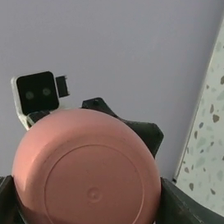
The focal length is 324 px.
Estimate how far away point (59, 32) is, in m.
0.67
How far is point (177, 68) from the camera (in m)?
0.77
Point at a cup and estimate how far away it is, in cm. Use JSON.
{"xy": [86, 191], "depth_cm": 12.3}
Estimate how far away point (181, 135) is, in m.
0.82
